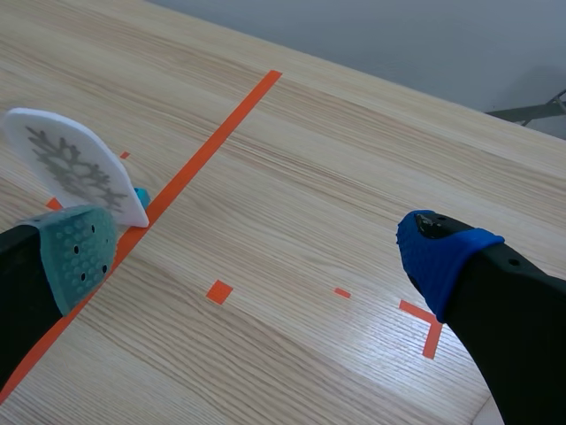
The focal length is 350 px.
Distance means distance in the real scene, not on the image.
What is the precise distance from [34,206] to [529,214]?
567mm

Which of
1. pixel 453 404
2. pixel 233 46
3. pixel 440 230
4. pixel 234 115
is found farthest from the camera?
pixel 233 46

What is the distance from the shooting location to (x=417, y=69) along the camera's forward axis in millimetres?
1220

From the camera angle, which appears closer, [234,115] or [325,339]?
[325,339]

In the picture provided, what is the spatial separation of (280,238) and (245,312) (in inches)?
3.40

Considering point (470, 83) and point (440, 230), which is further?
point (470, 83)

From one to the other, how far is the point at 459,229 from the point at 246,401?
0.264m

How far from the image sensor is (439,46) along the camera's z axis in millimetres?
1158

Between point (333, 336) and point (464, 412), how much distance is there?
125 millimetres

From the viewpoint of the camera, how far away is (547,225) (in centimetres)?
39.5

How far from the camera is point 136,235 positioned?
367 mm

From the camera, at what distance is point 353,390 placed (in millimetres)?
297

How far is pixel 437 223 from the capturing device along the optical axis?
0.097 meters

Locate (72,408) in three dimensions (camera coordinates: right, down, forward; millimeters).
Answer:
(-177, 163, 280)

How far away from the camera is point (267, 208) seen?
1.285 feet

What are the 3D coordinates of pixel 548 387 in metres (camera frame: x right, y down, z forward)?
(0.049, 0.033, 0.065)

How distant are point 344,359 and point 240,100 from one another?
1.166ft

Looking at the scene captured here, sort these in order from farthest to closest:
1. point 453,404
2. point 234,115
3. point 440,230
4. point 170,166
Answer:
point 234,115
point 170,166
point 453,404
point 440,230

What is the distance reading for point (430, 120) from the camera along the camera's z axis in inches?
18.78

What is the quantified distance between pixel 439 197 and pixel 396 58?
0.935m

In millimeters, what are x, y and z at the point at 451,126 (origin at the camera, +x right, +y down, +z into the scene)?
(224, -116, 473)

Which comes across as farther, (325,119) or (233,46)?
(233,46)

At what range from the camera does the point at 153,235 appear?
1.206ft
